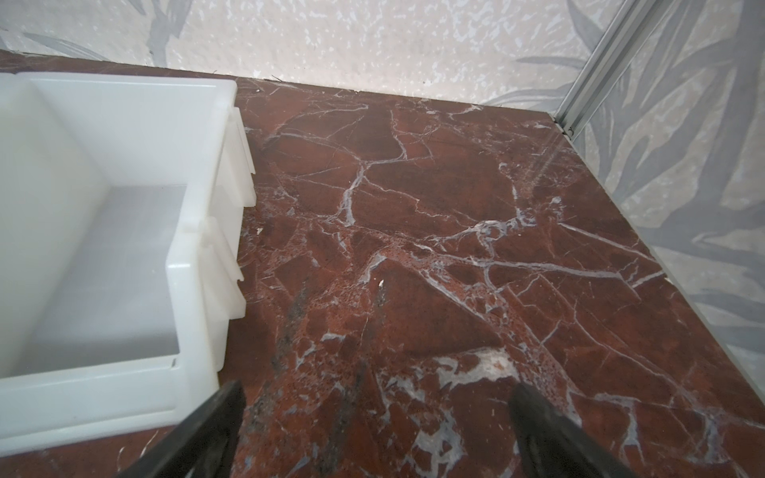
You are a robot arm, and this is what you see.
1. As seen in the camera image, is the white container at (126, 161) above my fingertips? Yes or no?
yes
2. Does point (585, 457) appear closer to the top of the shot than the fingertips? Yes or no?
no
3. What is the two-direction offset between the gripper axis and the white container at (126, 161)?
left 17.9 centimetres and up 4.7 centimetres
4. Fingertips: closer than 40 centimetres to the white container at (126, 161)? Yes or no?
yes
